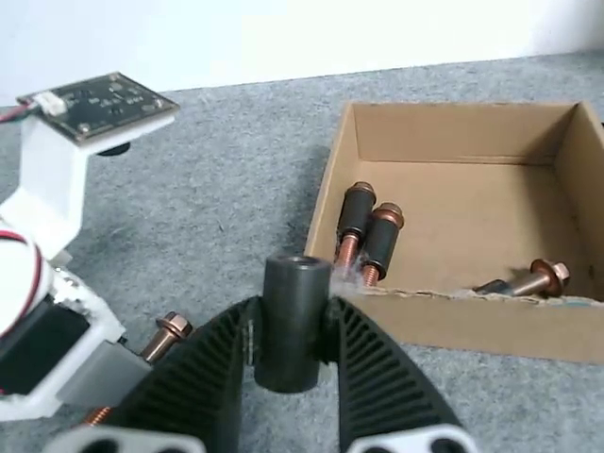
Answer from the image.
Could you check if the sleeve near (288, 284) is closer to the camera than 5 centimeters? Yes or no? No
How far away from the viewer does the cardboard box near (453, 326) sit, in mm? Depth: 193 millimeters.
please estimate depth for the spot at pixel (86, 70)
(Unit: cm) 43.2 centimeters from the camera.
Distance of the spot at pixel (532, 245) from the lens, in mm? That's 249 millimeters.
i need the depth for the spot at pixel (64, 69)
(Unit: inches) 17.0 inches from the camera.
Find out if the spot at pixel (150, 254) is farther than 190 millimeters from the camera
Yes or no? Yes
